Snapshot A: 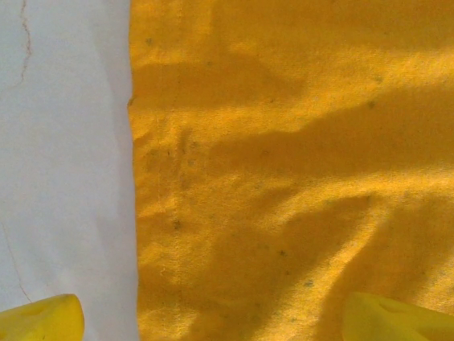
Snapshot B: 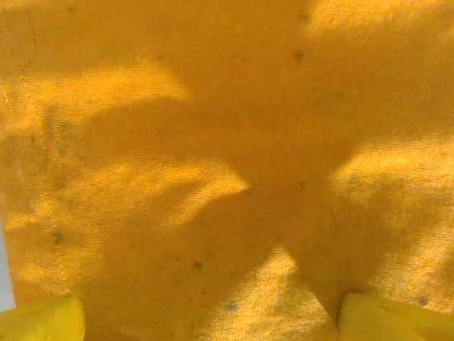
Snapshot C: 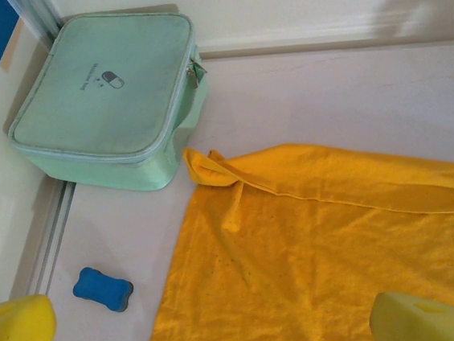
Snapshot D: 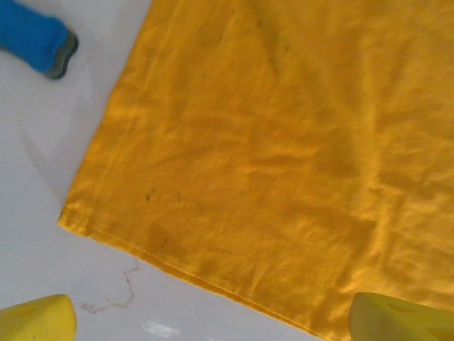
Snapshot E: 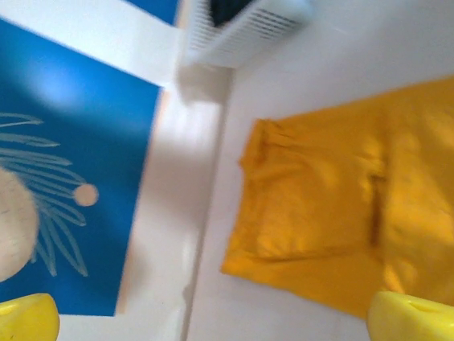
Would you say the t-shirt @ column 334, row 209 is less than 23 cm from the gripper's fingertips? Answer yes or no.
No.
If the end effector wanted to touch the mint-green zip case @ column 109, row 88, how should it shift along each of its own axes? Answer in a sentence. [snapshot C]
To touch the mint-green zip case @ column 109, row 88, the robot must shift its gripper 13.6 cm left, 1.4 cm up and 37.9 cm forward.
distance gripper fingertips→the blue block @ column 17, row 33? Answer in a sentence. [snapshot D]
The straight-line distance between the gripper tips and the blue block @ column 17, row 33 is 22.2 cm.
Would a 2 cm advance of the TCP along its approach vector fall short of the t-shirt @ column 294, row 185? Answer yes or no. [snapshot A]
Yes.
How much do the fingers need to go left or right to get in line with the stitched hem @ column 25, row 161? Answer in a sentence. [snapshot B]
Measured left/right from the fingertips, the stitched hem @ column 25, row 161 sits 5.7 cm left.
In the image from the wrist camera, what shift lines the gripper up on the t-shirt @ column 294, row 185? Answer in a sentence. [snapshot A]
Aligning the claw with the t-shirt @ column 294, row 185 in the gripper's own frame takes 3.2 cm right and 2.2 cm up.
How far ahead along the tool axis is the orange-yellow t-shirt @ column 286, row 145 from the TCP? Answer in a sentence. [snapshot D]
Projected onto the approach axis, the distance from the fingertips to the orange-yellow t-shirt @ column 286, row 145 comes to 13.6 cm.
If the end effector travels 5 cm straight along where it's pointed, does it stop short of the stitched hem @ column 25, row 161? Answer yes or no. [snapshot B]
No.
